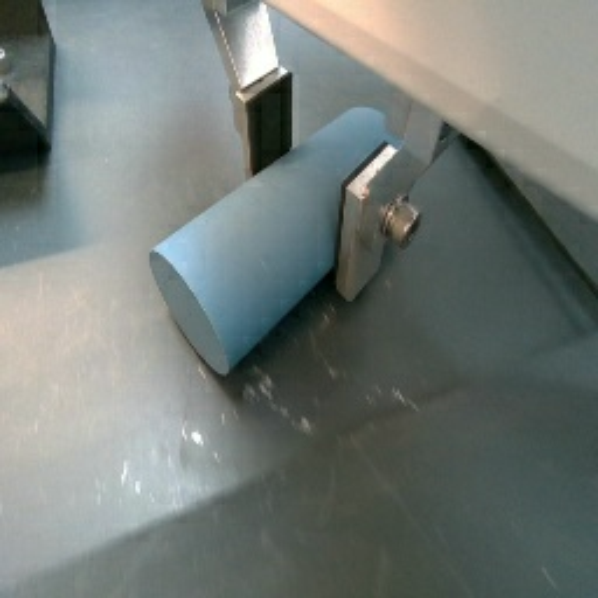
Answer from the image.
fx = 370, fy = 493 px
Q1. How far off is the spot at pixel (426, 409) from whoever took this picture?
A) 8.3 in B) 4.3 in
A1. B)

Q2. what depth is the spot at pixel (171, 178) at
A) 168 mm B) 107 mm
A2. A)

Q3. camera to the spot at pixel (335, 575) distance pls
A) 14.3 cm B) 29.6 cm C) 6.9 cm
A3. C)

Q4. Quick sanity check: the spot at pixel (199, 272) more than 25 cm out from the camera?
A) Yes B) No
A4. B)

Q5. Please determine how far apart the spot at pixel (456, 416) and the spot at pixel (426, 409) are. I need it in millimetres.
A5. 9 mm

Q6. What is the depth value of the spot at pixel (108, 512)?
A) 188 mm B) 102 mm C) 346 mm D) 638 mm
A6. B)

